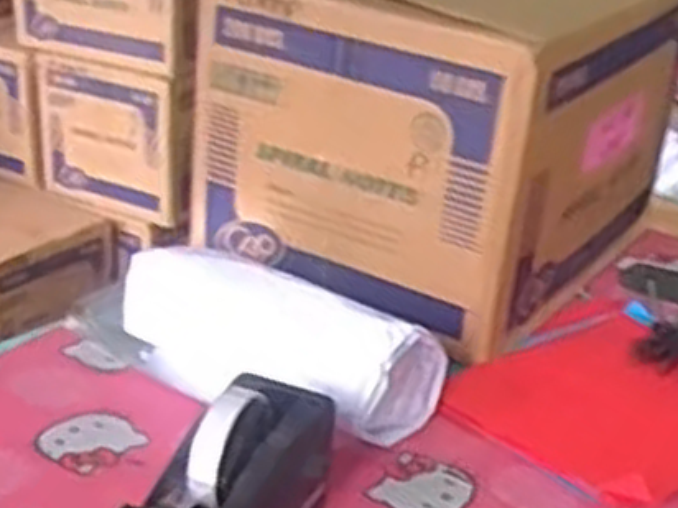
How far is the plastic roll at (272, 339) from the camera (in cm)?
99.5
